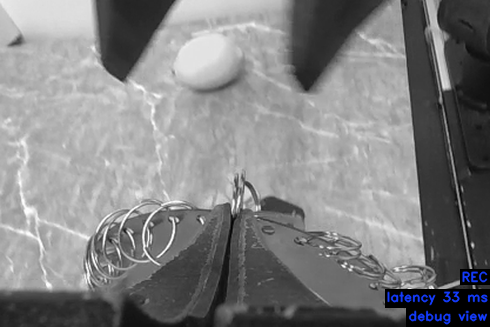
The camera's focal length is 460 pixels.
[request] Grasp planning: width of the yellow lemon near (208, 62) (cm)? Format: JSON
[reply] {"value_cm": 8.3}
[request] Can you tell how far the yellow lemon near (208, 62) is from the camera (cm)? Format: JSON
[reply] {"value_cm": 56.7}
